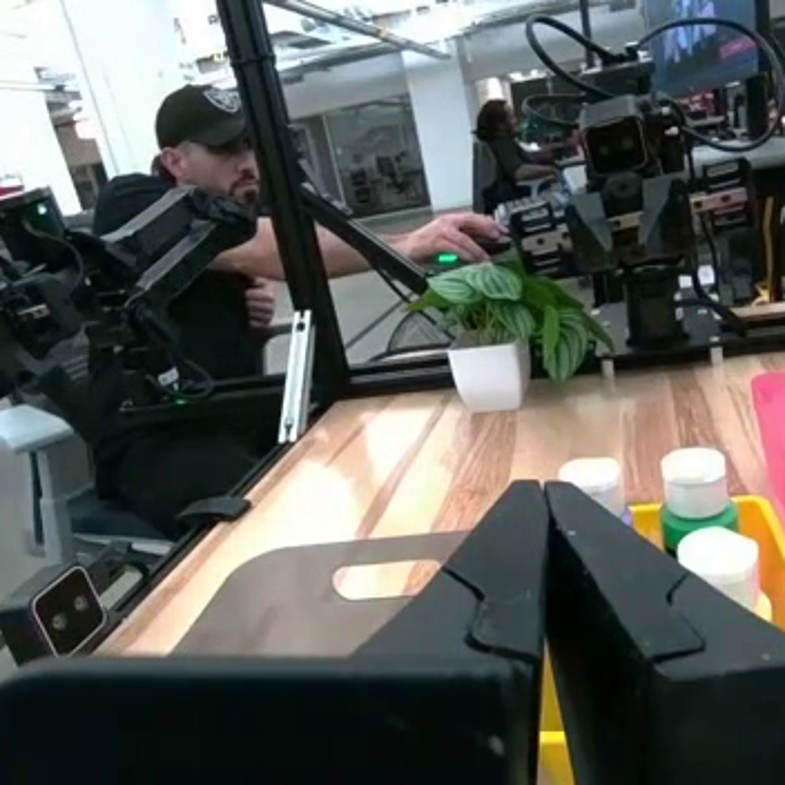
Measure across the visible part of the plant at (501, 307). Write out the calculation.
Real size ≈ 15.0 cm
Endpoints: (440, 275), (584, 351)
Apparent size = √((584 − 440)² + (351 − 275)²) = 163 px
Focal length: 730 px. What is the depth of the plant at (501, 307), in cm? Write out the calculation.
Distance from the camera = focal length × real size ÷ apparent size = 730 × 15.0 ÷ 163 = 67.2 cm
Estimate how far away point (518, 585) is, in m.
0.072
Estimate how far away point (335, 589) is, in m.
0.350
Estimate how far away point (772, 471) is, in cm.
47.0
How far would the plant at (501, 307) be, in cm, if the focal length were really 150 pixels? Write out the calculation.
Distance from the camera = focal length × real size ÷ apparent size = 150 × 15.0 ÷ 163 = 13.8 cm
